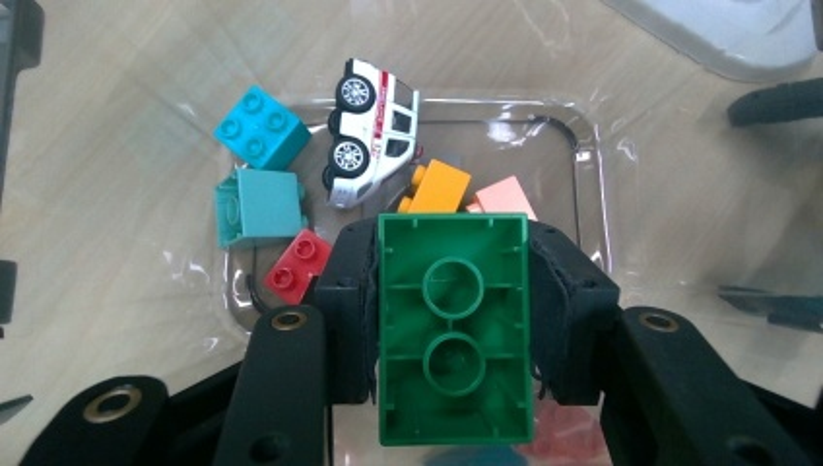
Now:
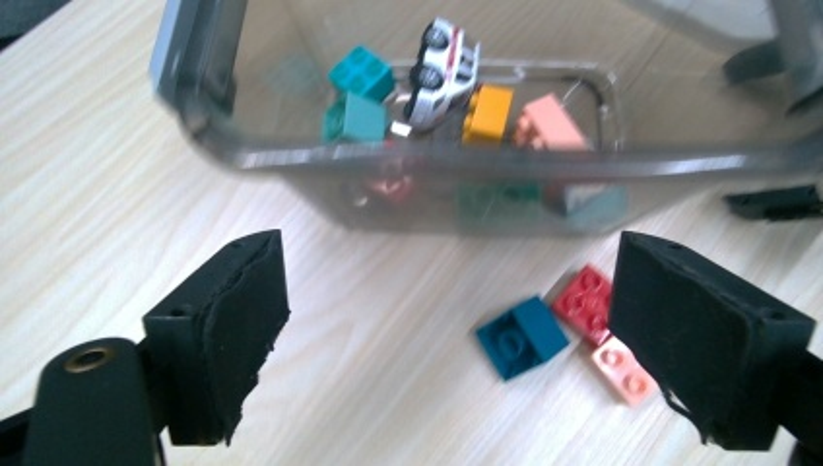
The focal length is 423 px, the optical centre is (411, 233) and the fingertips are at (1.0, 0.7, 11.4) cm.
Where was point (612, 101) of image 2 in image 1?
[592, 151]
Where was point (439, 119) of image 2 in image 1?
[369, 197]
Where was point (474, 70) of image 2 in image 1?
[413, 131]
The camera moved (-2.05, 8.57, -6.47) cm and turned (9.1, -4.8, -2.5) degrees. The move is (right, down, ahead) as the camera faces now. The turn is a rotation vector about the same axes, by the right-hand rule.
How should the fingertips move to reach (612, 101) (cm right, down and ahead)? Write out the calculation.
In image 1: (592, 151)
Lens distortion: small
Corrected for the turn = (592, 151) rotated by (-9.1, 4.8, 2.5) degrees = (634, 226)
Parallax in y = 226 − 101 = 125 px
Pixels from centre = 226 − 233 = -7 px
Depth = (focal length × move down − pixels from centre × move ahead) / parallax = (423 × 8.57 − (-7) × (-6.47)) / 125 = (3625.11 − 45.29) / 125 = 3579.82 / 125 = 28.6 cm
Right of the camera = (x − centre x) × depth / focal length = (612 − 411) × 28.6 / 423 = 13.6 cm
Down from the camera = (y − centre y) × depth / focal length = (101 − 233) × 28.6 / 423 = -8.9 cm
From the fingertips = (right, down, depth) − fingertips = (13.6, -8.9, 28.6) − (1.0, 0.7, 11.4) = (12.6, -9.6, 17.2) cm
Between the fingers? no
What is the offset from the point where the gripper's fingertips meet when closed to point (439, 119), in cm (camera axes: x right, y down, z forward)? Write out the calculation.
In image 1: (369, 197)
Lens distortion: small
Corrected for the turn = (369, 197) rotated by (-9.1, 4.8, 2.5) degrees = (405, 263)
Parallax in y = 263 − 119 = 144 px
Pixels from centre = 263 − 233 = 30 px
Depth = (focal length × move down − pixels from centre × move ahead) / parallax = (423 × 8.57 − 30 × (-6.47)) / 144 = (3625.11 − (-194.1)) / 144 = 3819.21 / 144 = 26.5 cm
Right of the camera = (x − centre x) × depth / focal length = (439 − 411) × 26.5 / 423 = 1.8 cm
Down from the camera = (y − centre y) × depth / focal length = (119 − 233) × 26.5 / 423 = -7.1 cm
From the fingertips = (right, down, depth) − fingertips = (1.8, -7.1, 26.5) − (1.0, 0.7, 11.4) = (0.8, -7.8, 15.1) cm
Between the fingers? no
